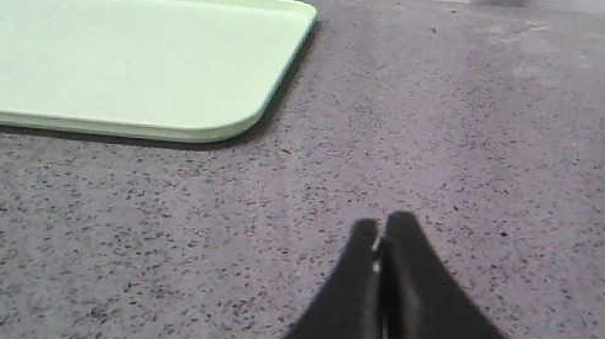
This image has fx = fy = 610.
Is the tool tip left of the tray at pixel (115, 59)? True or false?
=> false
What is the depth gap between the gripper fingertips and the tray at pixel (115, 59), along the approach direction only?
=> 311 mm ahead.
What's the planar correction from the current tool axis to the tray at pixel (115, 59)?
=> The gripper should go 190 mm to the left and 56 mm down.
